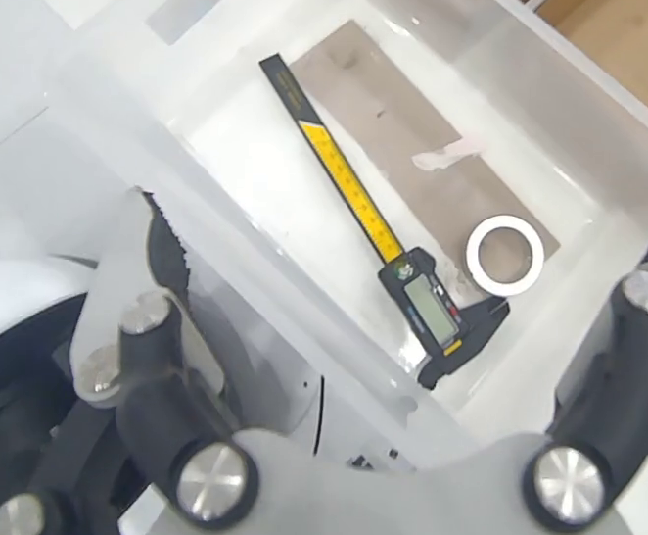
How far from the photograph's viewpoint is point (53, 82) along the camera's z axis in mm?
227

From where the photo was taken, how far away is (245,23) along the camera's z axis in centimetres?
31.1

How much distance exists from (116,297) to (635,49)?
366 mm

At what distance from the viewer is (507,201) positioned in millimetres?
297

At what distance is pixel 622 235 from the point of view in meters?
0.291

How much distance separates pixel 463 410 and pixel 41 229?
0.919m

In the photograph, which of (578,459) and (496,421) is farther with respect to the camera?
(496,421)

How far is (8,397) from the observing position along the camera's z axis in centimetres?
81.2

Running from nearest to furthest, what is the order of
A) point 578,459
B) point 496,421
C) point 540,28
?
point 578,459, point 540,28, point 496,421

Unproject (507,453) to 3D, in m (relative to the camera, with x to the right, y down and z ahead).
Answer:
(0.024, 0.025, 0.064)

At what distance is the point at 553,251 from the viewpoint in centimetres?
29.5

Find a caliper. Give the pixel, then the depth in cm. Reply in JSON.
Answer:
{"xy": [364, 200], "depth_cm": 29.7}

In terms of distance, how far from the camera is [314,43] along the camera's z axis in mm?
311

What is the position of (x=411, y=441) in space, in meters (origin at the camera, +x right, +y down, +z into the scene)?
(0.038, 0.074, 0.214)

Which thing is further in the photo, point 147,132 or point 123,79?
point 147,132

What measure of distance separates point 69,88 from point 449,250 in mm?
229

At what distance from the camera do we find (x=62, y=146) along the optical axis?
0.962 meters

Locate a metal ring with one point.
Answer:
[504, 255]

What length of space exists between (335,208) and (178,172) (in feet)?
0.340
